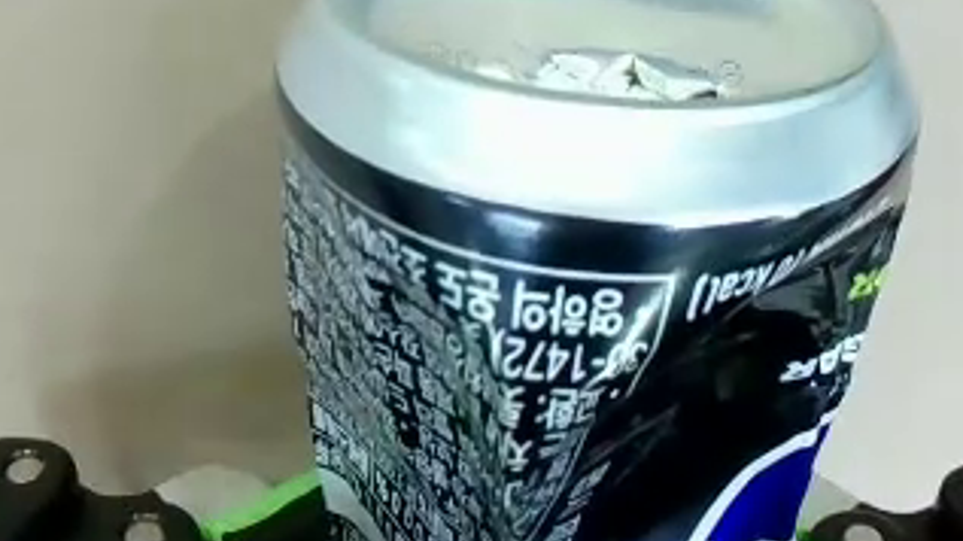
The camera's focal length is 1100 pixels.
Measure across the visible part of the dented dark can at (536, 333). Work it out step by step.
Physical size: about 5.1 cm
Endpoints: (302, 344), (866, 319)
Size in the image = sqrt((866 - 302)^2 + (344 - 319)^2) = 565 px
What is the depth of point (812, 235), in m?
0.082
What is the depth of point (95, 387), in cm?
13.2
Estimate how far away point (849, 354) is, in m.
0.092
